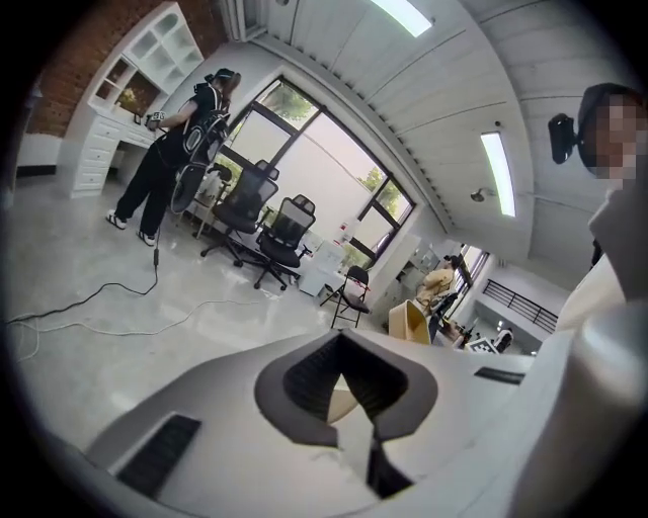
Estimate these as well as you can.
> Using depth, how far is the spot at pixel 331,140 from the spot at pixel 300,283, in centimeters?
225.3 centimeters
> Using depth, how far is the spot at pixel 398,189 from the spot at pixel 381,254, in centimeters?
133.3 centimeters
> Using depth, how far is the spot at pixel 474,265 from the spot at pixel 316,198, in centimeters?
583.2 centimeters
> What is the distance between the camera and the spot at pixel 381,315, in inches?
105.6 inches
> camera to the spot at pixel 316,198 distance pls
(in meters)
2.327 meters
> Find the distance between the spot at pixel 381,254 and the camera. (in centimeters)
302.4 centimeters
